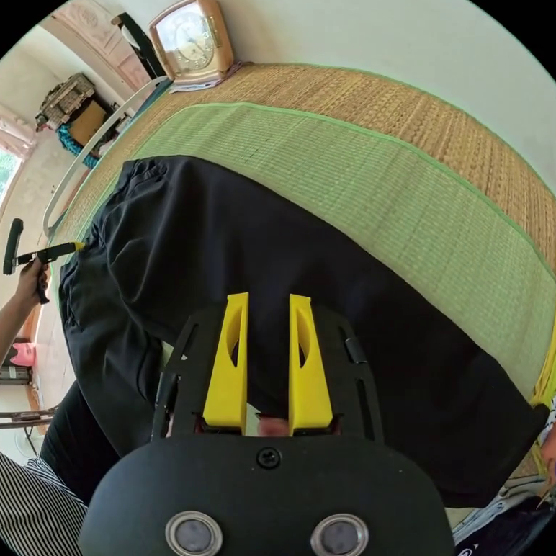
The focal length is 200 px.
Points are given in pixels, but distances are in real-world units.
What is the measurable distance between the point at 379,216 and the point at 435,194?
0.11 m

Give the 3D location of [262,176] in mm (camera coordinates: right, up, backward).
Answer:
(-25, 175, -328)

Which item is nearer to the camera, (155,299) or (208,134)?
(155,299)

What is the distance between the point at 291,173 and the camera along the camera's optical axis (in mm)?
316

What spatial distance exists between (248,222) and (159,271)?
0.17m

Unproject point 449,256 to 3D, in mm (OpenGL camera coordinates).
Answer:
(238, 37, -223)

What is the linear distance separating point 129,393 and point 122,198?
45.7cm

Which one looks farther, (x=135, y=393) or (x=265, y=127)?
(x=265, y=127)

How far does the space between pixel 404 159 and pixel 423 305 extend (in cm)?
24.2

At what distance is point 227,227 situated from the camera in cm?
29.9

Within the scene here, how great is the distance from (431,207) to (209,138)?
0.47 m

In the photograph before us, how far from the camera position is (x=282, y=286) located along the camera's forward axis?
255mm

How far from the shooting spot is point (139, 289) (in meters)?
0.30

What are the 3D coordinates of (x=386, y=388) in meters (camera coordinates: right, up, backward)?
(0.132, -0.128, -0.199)

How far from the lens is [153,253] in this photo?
311 mm

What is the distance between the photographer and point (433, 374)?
0.19 m

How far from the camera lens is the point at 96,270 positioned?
361 millimetres

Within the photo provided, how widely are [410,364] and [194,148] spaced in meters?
0.59

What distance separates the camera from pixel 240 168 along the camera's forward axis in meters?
0.35

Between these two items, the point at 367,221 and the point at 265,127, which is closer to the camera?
the point at 367,221

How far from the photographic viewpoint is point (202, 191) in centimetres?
32.8
